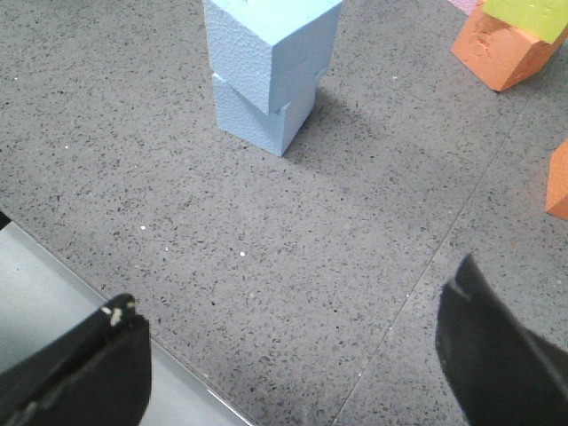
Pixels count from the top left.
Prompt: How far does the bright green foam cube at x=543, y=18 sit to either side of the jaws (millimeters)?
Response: right 195

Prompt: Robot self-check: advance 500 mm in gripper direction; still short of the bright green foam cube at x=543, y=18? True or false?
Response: false

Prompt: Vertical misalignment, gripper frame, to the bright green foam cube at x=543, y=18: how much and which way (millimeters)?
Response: up 85

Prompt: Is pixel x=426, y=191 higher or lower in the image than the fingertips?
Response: higher

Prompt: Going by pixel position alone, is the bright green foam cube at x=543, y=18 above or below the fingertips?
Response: above

